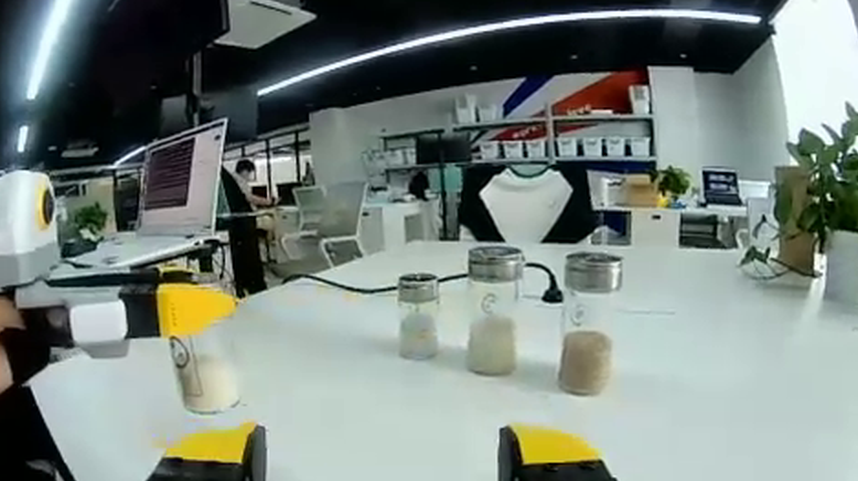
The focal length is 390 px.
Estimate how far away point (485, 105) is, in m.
5.011
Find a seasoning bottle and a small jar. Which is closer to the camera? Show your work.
Seasoning bottle: at (591, 271), depth ≈ 28.4 cm
Small jar: at (493, 266), depth ≈ 34.5 cm
Compare the depths: 28.4 < 34.5
Answer: seasoning bottle
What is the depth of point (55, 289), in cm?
16.1
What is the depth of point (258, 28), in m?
2.868
